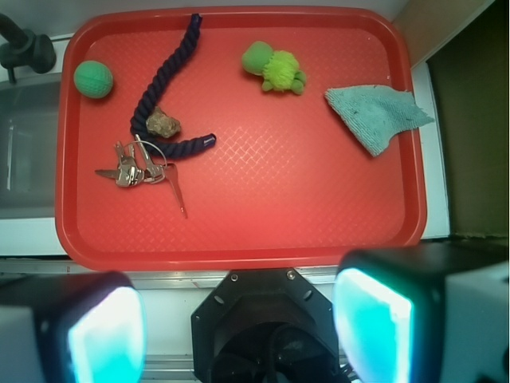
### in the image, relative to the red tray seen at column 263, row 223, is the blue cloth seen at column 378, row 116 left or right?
Right.

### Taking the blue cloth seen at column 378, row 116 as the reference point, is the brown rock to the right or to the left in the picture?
Left.

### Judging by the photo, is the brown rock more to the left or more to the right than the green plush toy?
Left.

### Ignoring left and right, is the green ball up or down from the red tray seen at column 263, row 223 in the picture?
Up.

